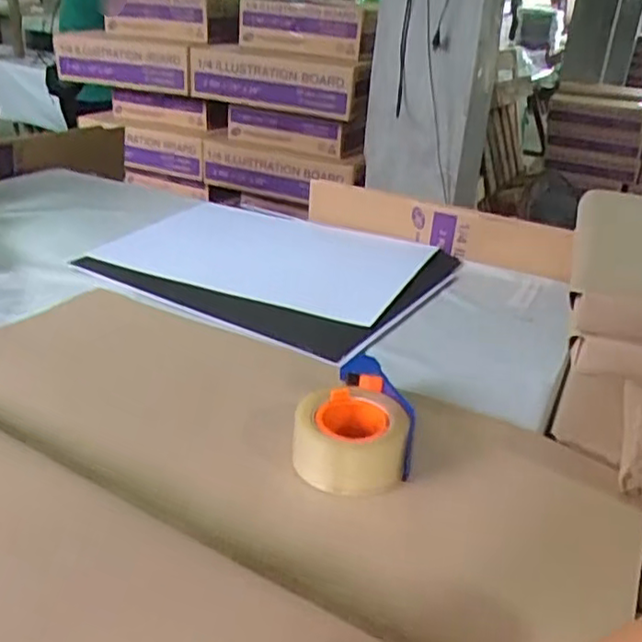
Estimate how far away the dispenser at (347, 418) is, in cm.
66.3
